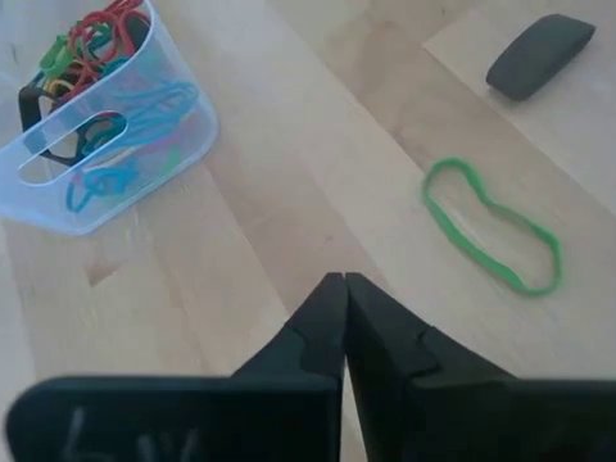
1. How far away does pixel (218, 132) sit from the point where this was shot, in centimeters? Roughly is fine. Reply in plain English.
Estimated at 25 cm.
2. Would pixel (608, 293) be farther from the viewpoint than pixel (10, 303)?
no
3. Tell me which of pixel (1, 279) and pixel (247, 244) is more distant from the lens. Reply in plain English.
Pixel (1, 279), I'd say.
